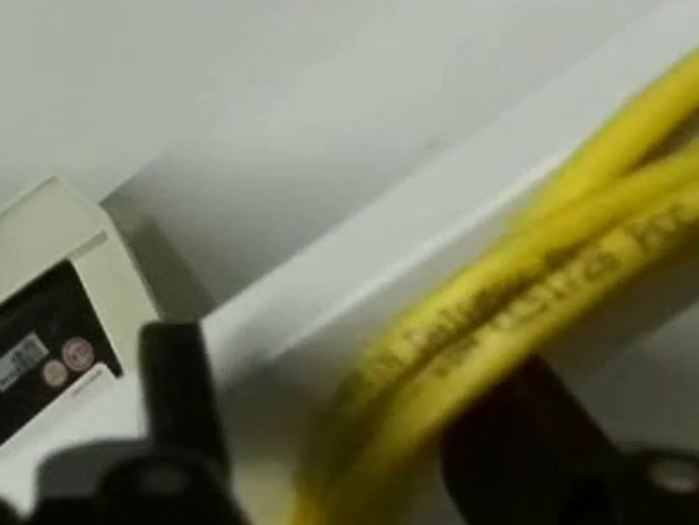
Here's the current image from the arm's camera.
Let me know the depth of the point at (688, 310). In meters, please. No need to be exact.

0.18 meters

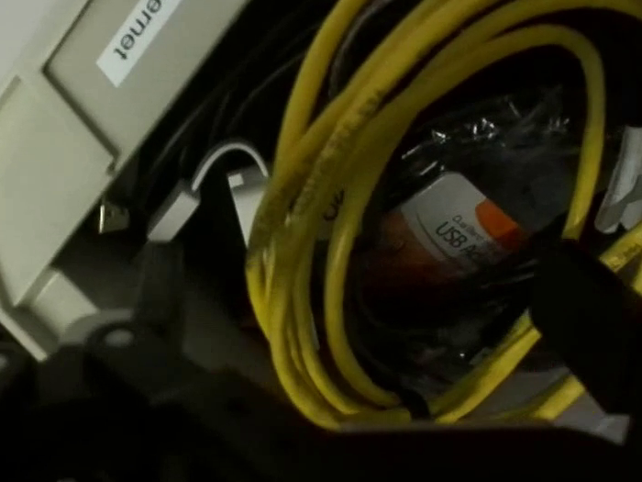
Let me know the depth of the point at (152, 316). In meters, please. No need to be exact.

0.12 meters

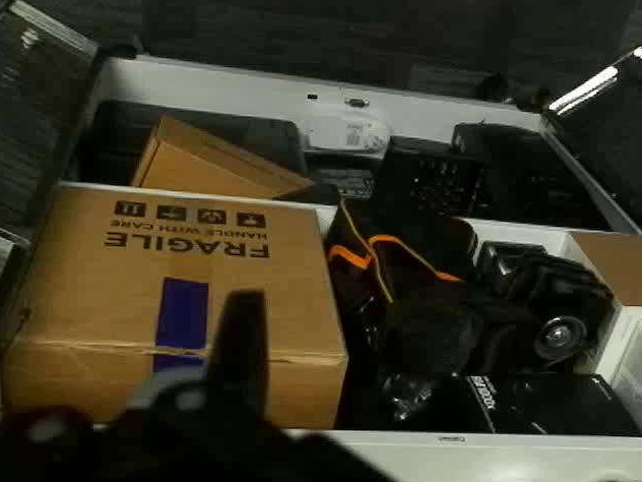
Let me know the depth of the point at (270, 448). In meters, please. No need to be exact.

0.09 meters

